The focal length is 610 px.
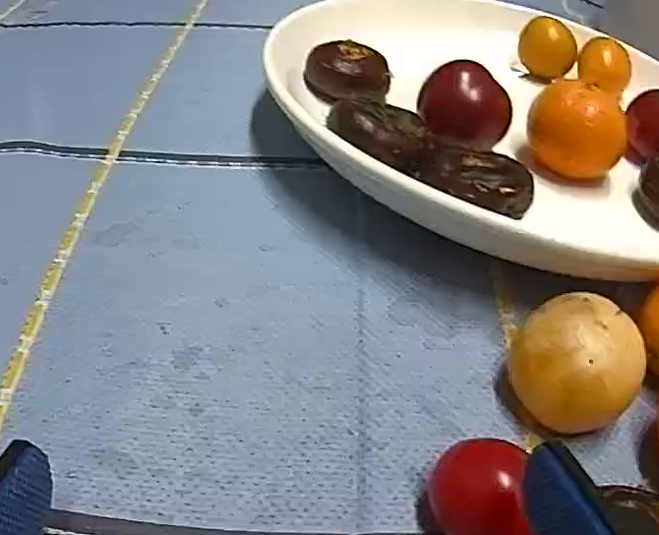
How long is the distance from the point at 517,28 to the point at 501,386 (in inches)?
10.88

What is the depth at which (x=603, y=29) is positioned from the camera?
0.45 m

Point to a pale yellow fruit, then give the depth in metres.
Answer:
(575,361), 0.155 metres

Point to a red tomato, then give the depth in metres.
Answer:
[480,497], 0.129 metres

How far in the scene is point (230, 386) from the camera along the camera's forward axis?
0.17 m

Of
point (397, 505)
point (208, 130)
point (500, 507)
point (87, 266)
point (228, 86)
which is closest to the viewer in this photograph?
point (500, 507)

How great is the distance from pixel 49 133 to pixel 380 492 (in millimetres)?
226

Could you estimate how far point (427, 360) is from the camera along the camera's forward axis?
0.19 metres

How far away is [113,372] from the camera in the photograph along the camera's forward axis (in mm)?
172

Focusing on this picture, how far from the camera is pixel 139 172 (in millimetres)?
248

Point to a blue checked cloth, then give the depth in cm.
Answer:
[96, 275], 20.0 cm

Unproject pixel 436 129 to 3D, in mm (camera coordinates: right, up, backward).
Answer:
(45, 57, -244)

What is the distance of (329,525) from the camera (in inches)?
5.66

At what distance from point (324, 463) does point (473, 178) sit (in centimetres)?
11.0

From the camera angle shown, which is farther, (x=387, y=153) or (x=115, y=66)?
(x=115, y=66)

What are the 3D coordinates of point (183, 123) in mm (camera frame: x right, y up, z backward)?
(-70, 70, -280)

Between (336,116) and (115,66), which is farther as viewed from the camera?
(115,66)

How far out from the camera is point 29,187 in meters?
0.23

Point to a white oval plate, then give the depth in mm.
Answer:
(491, 14), 363 mm

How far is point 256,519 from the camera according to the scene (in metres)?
0.14

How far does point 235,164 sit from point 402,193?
3.68 inches
